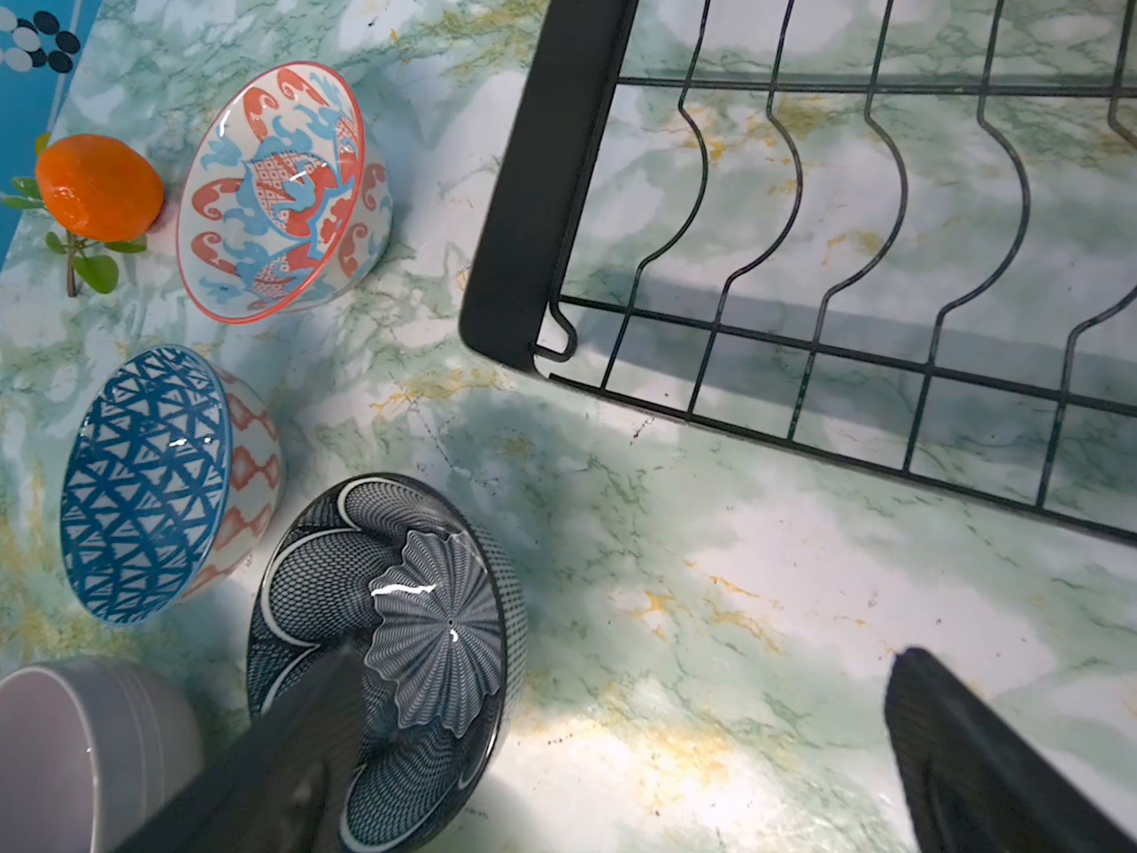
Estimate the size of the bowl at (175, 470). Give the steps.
True span ≈ 12.1 cm
Edge pixels: (88, 610), (233, 377)
Span in pixels = sqrt((233 - 88)^2 + (610 - 377)^2) = 274 px
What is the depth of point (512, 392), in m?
0.271
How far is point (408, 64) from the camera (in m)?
0.341
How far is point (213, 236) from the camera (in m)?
0.309
